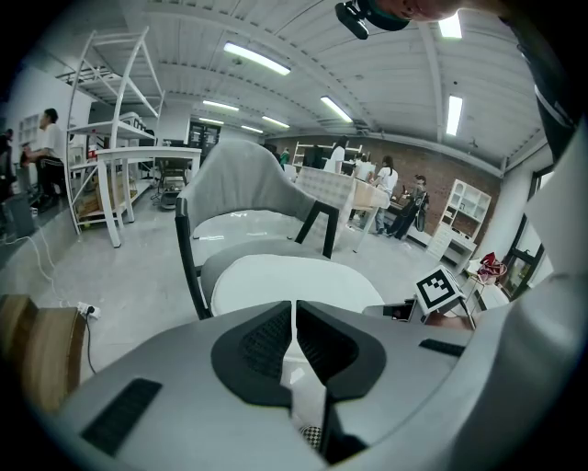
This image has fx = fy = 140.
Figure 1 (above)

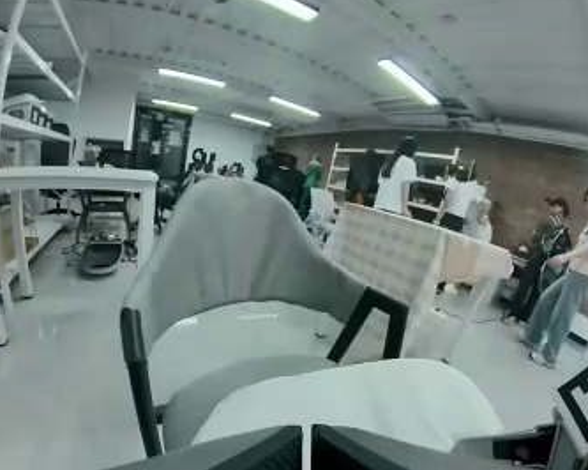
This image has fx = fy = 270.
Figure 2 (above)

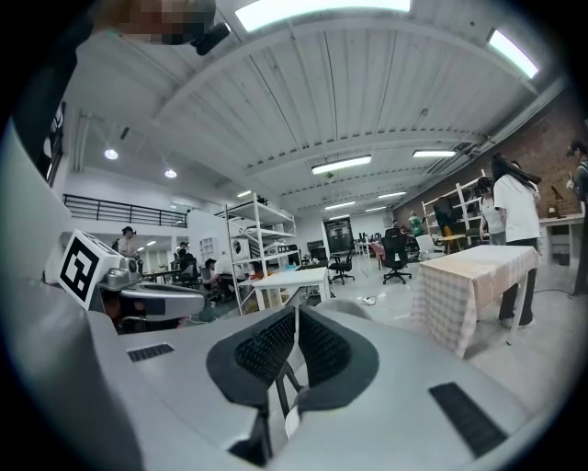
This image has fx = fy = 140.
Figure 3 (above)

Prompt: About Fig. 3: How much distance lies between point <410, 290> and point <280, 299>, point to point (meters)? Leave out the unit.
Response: 2.29

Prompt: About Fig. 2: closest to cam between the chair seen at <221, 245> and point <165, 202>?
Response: chair seen at <221, 245>

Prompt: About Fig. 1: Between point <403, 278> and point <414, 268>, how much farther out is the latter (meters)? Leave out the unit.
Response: 0.33

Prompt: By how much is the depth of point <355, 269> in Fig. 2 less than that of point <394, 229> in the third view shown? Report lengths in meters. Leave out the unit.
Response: 1.24

